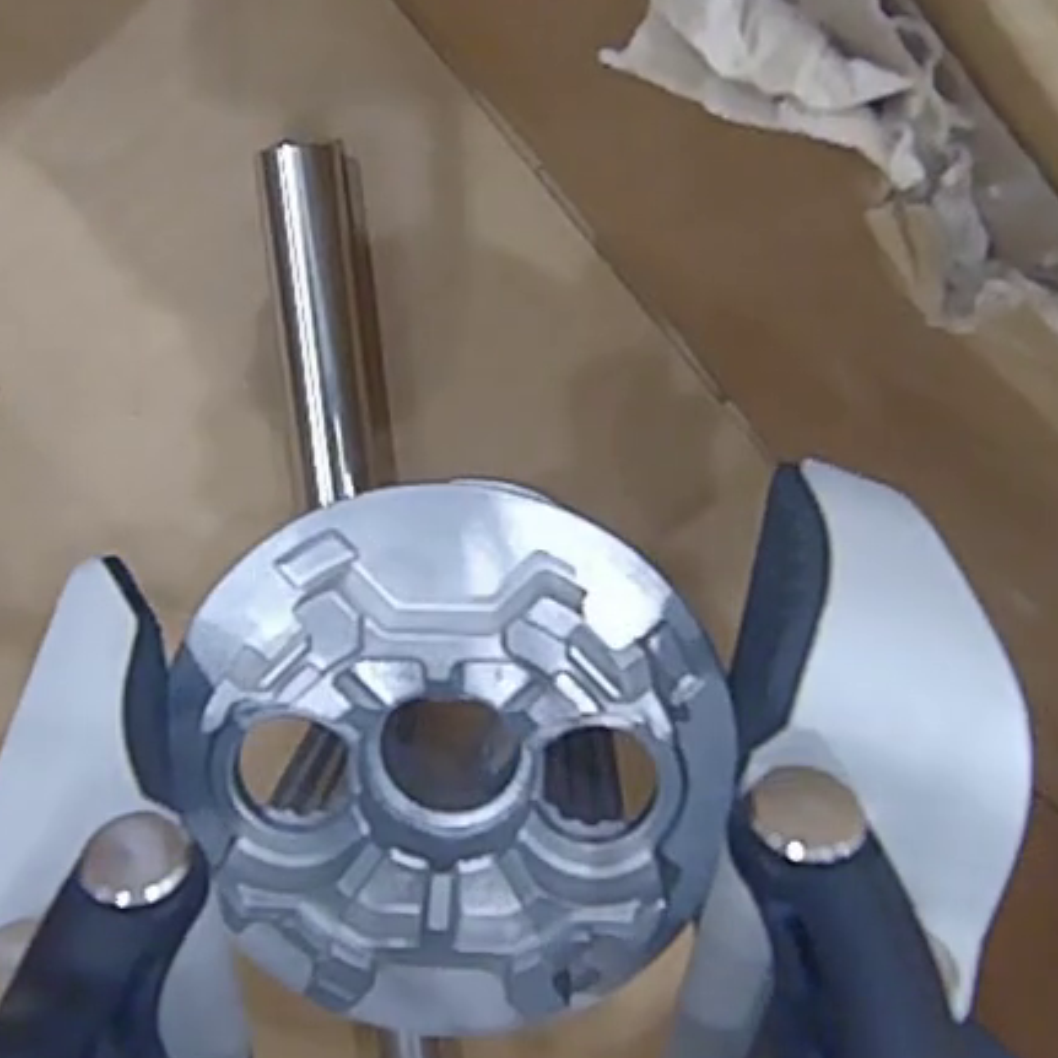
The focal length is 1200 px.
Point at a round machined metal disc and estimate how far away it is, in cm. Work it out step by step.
Location: (467, 870)
Edges: (433, 483), (477, 1032)
Size in the image = √((477 − 433)² + (1032 − 483)²) = 551 px
Real size ≈ 5.2 cm
Depth = focal length × real size / size in the image = 1200 × 5.2 / 551 = 11.3 cm
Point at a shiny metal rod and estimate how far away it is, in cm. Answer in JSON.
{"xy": [312, 239], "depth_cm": 21.7}
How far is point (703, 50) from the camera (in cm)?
9.1
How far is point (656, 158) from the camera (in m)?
0.156
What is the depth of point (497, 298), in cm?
23.3
